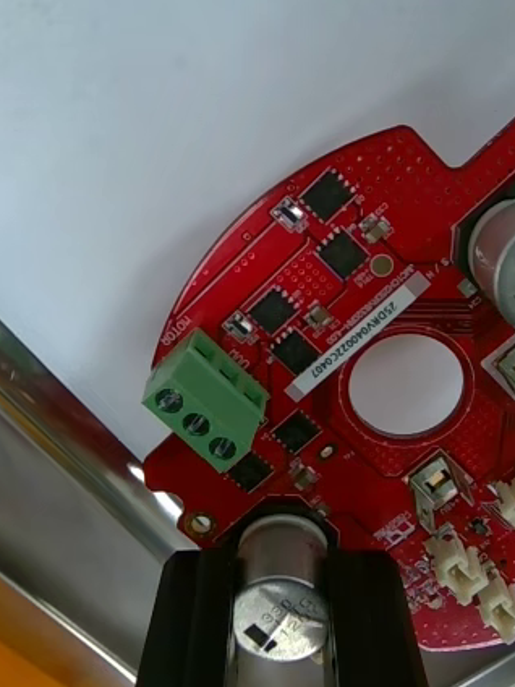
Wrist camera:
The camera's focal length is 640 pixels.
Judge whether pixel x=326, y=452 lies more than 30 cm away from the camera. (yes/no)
no
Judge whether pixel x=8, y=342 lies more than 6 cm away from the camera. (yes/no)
yes
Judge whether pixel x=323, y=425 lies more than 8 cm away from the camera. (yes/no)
yes
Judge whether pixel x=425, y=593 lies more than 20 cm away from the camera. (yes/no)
no
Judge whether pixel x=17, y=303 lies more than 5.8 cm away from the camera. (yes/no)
yes
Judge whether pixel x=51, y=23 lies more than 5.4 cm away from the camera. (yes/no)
yes
